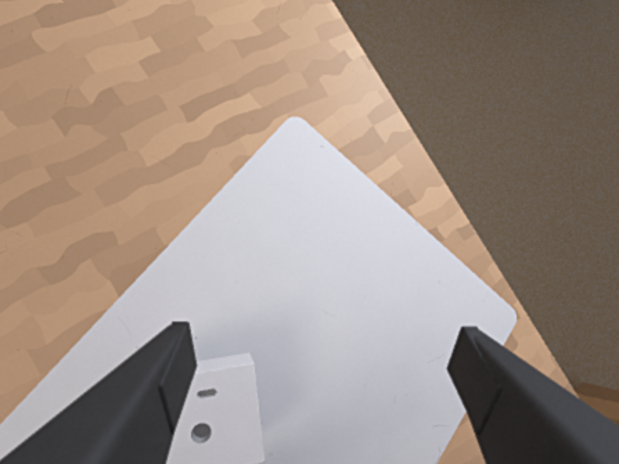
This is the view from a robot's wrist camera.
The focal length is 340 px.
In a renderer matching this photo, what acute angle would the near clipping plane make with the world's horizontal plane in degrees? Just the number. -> 18
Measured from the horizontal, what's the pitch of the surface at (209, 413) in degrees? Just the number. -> 0
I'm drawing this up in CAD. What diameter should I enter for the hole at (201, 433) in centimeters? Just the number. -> 1.2
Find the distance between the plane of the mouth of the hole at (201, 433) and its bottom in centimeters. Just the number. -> 1.0
